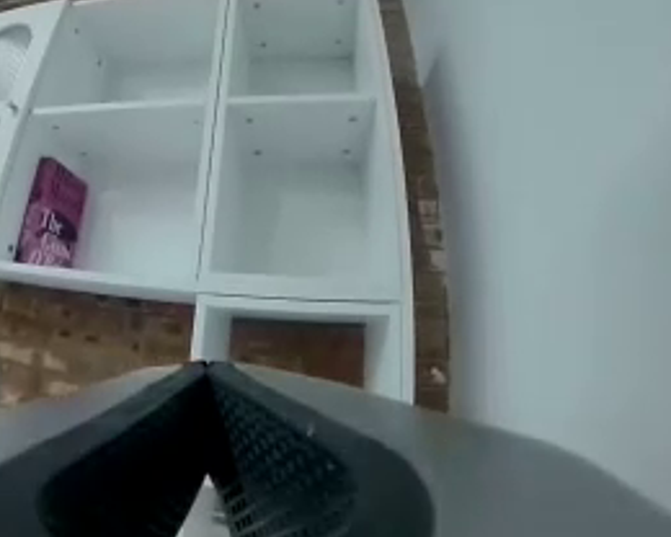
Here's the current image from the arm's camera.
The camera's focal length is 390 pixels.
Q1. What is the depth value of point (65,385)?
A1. 80.5 cm

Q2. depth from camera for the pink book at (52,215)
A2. 68.0 cm

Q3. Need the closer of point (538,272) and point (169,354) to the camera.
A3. point (538,272)

